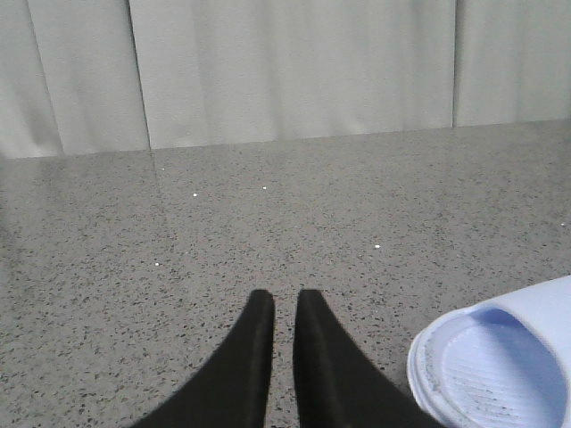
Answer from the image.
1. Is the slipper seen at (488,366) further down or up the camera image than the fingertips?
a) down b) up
a) down
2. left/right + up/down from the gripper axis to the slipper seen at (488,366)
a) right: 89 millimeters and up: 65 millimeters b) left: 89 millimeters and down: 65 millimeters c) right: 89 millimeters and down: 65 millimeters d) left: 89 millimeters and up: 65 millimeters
c) right: 89 millimeters and down: 65 millimeters
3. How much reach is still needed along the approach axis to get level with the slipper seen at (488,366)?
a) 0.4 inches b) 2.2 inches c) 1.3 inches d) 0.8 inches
b) 2.2 inches
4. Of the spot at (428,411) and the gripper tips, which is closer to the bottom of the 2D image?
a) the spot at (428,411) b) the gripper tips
a) the spot at (428,411)
